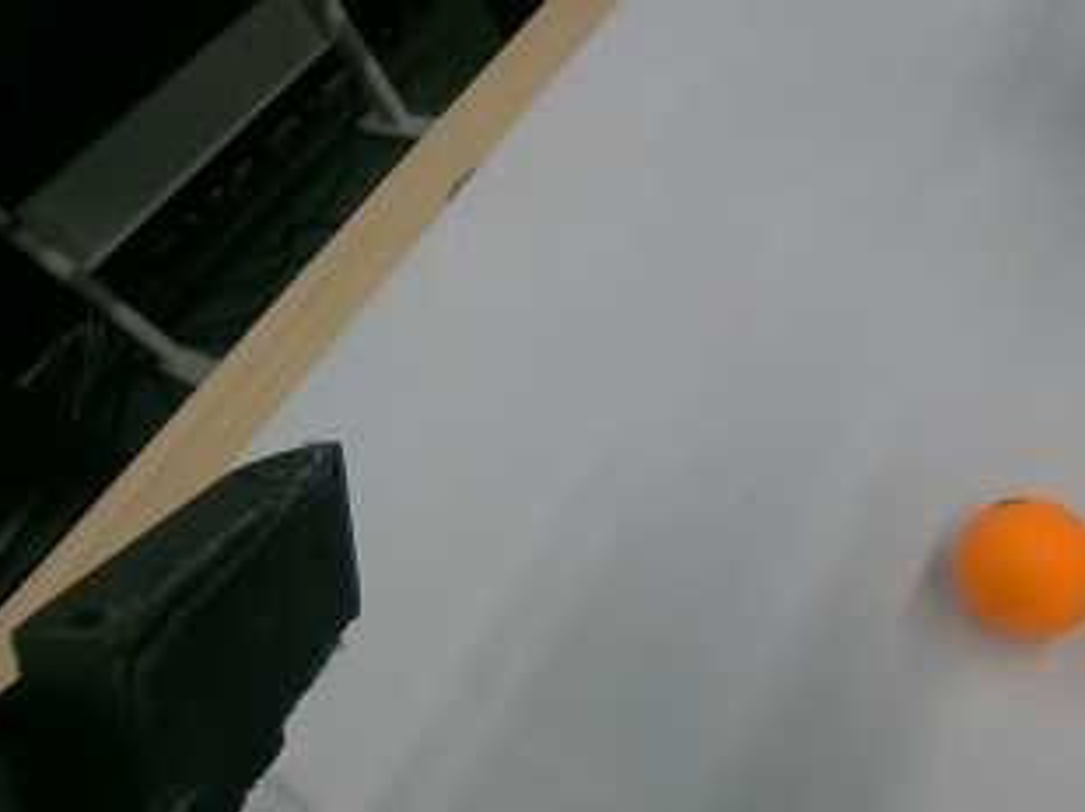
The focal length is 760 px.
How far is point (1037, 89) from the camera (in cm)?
35.7
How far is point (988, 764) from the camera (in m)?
0.217
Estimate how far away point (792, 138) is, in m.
0.386
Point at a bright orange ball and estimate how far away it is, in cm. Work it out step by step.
Position in the image: (1027, 547)
Endpoints: (1027, 498), (1027, 635)
Apparent span = 635 − 498 = 137 px
Real span ≈ 3.8 cm
Depth = focal length × real span / apparent span = 760 × 3.8 / 137 = 21.1 cm
